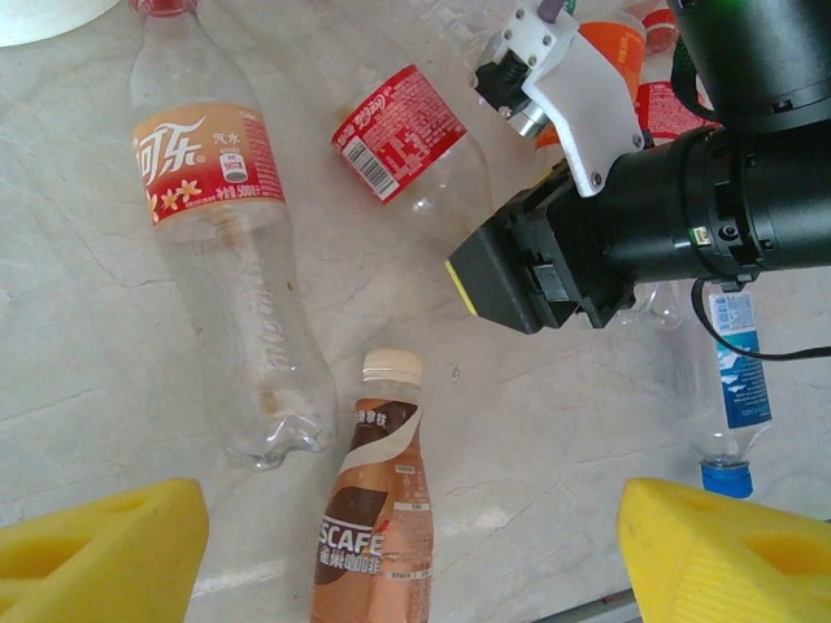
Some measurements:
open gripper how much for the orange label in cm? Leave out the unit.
5.8
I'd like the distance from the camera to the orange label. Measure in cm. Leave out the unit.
21.7
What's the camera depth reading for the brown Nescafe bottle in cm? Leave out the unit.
24.4
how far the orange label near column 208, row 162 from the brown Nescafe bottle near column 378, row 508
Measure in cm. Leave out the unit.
17.5
